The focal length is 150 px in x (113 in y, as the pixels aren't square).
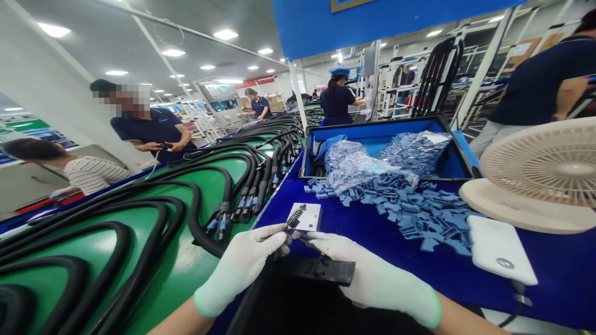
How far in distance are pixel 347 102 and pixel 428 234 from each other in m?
2.106

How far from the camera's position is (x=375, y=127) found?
0.798 metres

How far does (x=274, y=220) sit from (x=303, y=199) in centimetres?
13.7

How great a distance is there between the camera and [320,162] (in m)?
0.786

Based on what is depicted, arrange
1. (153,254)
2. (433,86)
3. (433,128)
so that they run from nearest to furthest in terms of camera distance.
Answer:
(153,254)
(433,128)
(433,86)

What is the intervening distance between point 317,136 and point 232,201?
26.61 inches

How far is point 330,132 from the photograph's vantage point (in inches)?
35.35

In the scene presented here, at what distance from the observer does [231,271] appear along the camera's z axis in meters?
0.215

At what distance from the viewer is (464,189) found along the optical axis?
0.434 meters

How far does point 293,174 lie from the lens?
0.745 m

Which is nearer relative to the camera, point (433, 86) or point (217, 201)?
point (217, 201)

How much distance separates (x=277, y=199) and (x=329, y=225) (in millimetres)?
243

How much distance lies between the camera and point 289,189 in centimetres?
61.8

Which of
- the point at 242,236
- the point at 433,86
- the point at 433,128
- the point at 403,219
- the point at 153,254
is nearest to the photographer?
the point at 242,236

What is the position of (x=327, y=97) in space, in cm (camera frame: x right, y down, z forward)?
(30.7, -110.7, 175.7)

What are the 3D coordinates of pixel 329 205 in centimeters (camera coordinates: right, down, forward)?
(9.4, 17.2, 50.2)

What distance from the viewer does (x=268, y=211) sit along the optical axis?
53.2cm

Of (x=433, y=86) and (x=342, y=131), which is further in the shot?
(x=433, y=86)

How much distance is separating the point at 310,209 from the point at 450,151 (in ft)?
2.212

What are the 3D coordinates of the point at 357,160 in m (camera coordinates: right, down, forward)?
(0.229, -0.036, 0.603)

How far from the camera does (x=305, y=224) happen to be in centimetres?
39.4

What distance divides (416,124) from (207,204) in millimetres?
1156
